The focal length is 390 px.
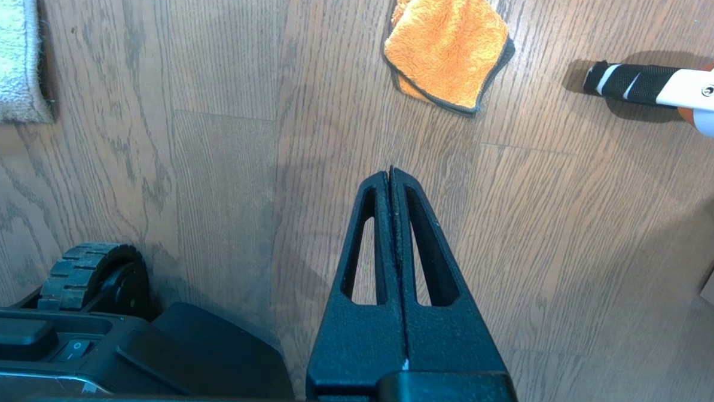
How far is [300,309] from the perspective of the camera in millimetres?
560

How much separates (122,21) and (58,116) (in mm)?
149

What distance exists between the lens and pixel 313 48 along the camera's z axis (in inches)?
17.05

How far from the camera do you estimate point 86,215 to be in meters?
0.519

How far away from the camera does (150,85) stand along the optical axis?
453 mm

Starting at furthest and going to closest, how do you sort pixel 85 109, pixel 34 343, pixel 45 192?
pixel 45 192, pixel 85 109, pixel 34 343

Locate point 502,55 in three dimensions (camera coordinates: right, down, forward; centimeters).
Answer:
(16.2, -16.2, 42.9)

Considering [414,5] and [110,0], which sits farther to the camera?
[110,0]

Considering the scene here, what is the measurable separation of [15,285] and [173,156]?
33.6 centimetres

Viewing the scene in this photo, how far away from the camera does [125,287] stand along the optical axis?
476 millimetres

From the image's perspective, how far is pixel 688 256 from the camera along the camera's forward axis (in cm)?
51.8

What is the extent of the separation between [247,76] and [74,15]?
0.199 m

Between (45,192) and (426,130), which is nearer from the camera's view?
(426,130)

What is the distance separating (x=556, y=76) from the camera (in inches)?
17.20

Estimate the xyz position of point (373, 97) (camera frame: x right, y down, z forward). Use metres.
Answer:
(0.019, -0.121, 0.450)

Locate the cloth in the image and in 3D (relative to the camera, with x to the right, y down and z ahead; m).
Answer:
(445, 46), at (0.091, -0.158, 0.393)

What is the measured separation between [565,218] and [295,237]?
356 mm

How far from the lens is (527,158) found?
47.2 cm
